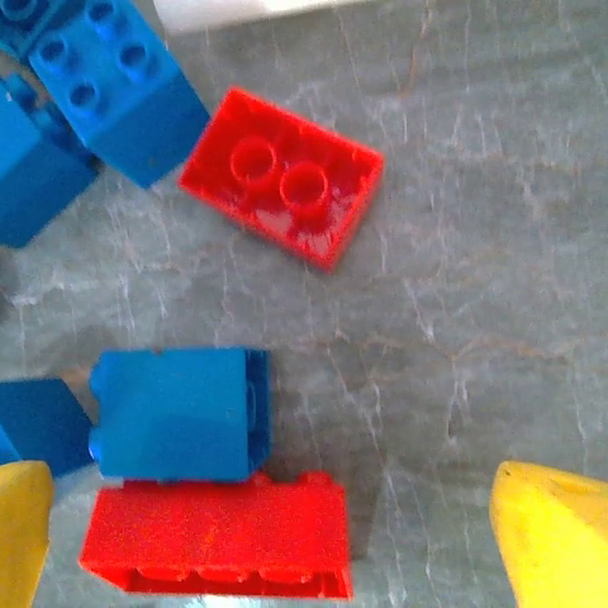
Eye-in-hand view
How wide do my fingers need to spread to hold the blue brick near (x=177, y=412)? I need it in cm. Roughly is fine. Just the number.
3
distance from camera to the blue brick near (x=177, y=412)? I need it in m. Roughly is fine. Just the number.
0.12
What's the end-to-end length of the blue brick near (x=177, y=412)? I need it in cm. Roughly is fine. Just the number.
5
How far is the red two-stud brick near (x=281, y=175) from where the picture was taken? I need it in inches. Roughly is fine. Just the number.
5
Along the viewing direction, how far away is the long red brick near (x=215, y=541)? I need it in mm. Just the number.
114
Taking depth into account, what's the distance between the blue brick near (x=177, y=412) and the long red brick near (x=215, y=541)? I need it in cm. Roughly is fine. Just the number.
3
